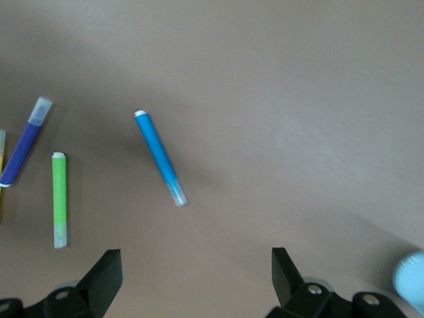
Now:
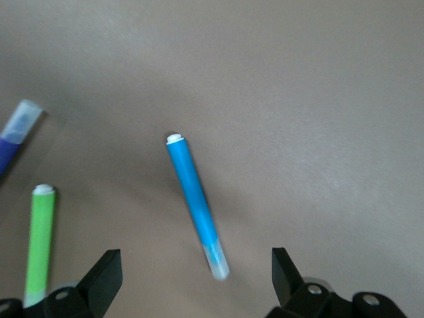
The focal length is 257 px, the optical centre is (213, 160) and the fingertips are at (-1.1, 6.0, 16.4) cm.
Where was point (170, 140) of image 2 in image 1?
[136, 114]
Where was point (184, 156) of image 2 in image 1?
[148, 124]
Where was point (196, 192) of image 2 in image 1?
[158, 148]
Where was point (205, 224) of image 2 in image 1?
[166, 170]
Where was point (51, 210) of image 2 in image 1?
[64, 169]
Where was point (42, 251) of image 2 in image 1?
[61, 196]
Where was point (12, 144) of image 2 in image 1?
[35, 126]
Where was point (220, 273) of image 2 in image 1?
[179, 201]
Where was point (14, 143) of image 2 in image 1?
[37, 125]
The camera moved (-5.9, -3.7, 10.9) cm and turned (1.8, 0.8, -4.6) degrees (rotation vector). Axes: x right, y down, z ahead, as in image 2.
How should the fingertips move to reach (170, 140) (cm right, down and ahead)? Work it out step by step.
Same point in image 1: (136, 114)
Lens distortion: small
Without the rotation = (136, 114) rotated by (-1.8, -0.8, 4.6) degrees = (136, 116)
Parallax in x = 136 − 170 = -34 px
Pixels from centre = 136 − 213 = -77 px
Depth = (focal length × move right − pixels from centre × move ahead) / parallax = (257 × (-5.9) − (-77) × 10.9) / (-34) = (-1516.3 − (-839.3)) / (-34) = -677 / (-34) = 19.9 cm
Right of the camera = (x − centre x) × depth / focal length = (170 − 213) × 19.9 / 257 = -3.3 cm
Down from the camera = (y − centre y) × depth / focal length = (140 − 160) × 19.9 / 257 = -1.5 cm
From the fingertips = (right, down, depth) − fingertips = (-3.3, -1.5, 19.9) − (-1.1, 6.0, 16.4) = (-2.2, -7.5, 3.5) cm
Between the fingers? no
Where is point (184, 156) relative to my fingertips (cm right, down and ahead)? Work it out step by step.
Same point in image 1: (148, 124)
Lens distortion: small
Without the rotation = (148, 124) rotated by (-1.8, -0.8, 4.6) degrees = (147, 127)
Parallax in x = 147 − 184 = -37 px
Pixels from centre = 147 − 213 = -66 px
Depth = (focal length × move right − pixels from centre × move ahead) / parallax = (257 × (-5.9) − (-66) × 10.9) / (-37) = (-1516.3 − (-719.4)) / (-37) = -796.9 / (-37) = 21.5 cm
Right of the camera = (x − centre x) × depth / focal length = (184 − 213) × 21.5 / 257 = -2.4 cm
Down from the camera = (y − centre y) × depth / focal length = (156 − 160) × 21.5 / 257 = -0.3 cm
From the fingertips = (right, down, depth) − fingertips = (-2.4, -0.3, 21.5) − (-1.1, 6.0, 16.4) = (-1.3, -6.3, 5.1) cm
Between the fingers? no
